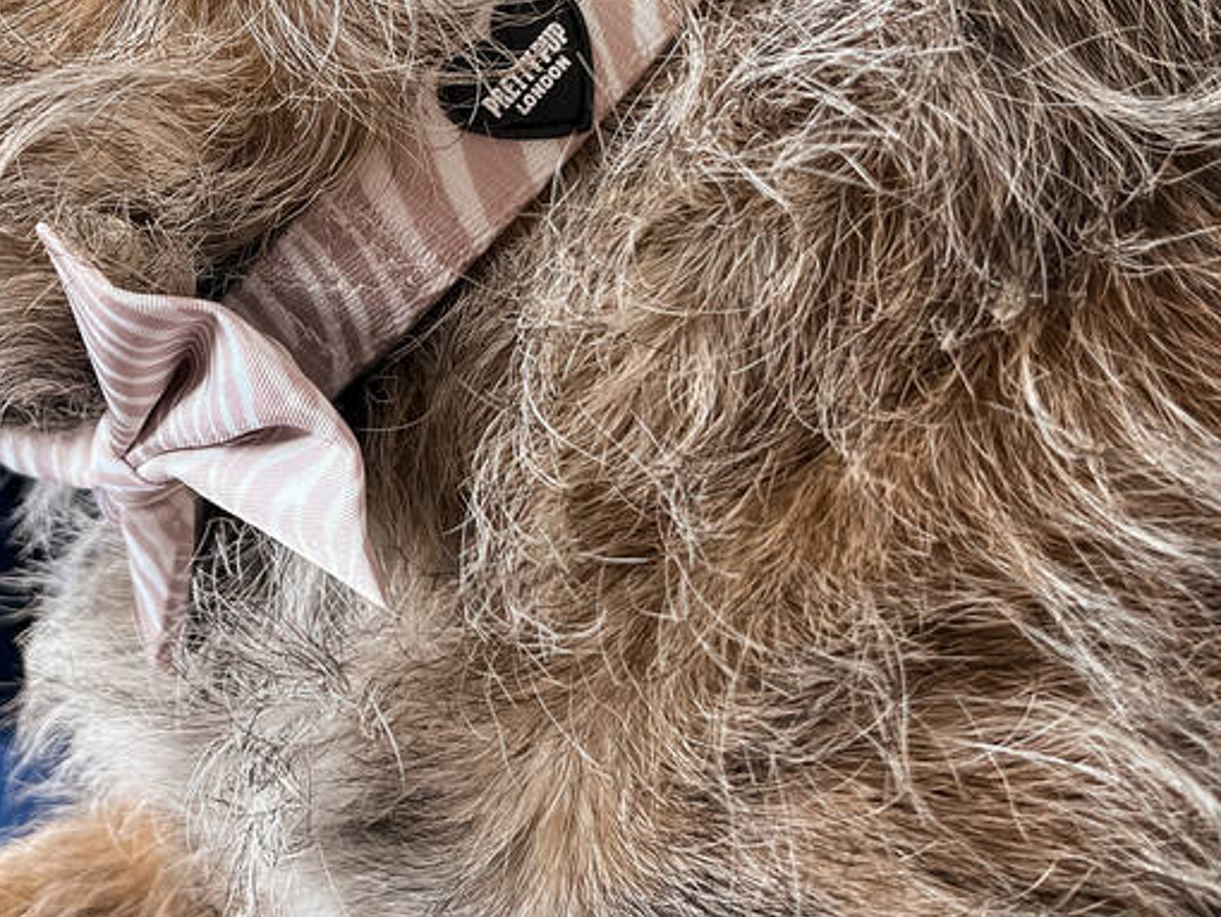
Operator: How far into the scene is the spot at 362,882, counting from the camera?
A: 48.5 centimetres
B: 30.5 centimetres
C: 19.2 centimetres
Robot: A
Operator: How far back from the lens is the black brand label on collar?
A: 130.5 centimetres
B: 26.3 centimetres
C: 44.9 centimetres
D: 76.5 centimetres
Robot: C
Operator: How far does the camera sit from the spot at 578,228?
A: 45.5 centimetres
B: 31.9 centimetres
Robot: A
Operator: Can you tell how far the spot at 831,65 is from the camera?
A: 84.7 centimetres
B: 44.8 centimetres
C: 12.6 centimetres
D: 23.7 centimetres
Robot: B
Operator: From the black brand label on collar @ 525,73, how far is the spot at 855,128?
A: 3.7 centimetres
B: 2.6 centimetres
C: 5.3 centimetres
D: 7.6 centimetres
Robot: C
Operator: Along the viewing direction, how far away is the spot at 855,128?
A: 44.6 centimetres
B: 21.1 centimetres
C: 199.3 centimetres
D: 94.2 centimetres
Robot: A
